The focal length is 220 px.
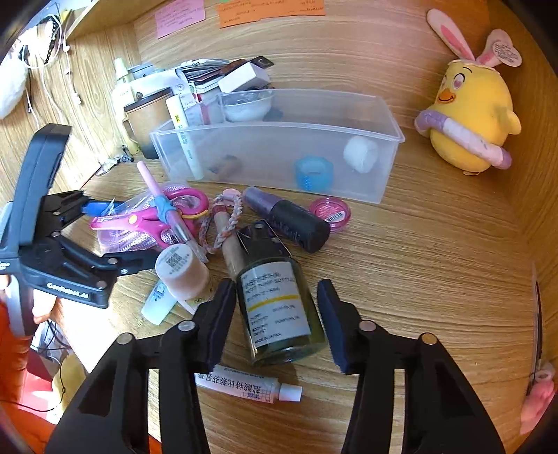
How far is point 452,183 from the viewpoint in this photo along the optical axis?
8.10 inches

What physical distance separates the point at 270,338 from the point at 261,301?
0.02 meters

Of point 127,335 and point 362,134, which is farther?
point 362,134

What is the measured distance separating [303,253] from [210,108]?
26.9cm

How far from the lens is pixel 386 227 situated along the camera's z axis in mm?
171

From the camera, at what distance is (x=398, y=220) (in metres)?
0.18

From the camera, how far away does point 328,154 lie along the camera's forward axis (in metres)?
0.17

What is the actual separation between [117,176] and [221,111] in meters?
0.23

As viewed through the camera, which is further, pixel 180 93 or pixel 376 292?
pixel 180 93

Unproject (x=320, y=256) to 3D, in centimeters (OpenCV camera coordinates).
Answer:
(3.4, 1.9, 16.0)

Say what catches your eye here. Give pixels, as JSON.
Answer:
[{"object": "green glass bottle", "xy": [279, 307]}, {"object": "clear bin", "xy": [276, 154]}]

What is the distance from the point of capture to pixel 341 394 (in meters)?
0.09

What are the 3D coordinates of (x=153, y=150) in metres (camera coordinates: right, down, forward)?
(-0.208, -0.139, 0.308)

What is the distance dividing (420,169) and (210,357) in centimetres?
29.7

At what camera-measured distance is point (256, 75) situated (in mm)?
293

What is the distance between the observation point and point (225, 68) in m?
0.28

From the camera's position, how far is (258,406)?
9.3 cm

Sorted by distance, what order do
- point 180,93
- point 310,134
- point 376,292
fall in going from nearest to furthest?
point 376,292 → point 310,134 → point 180,93
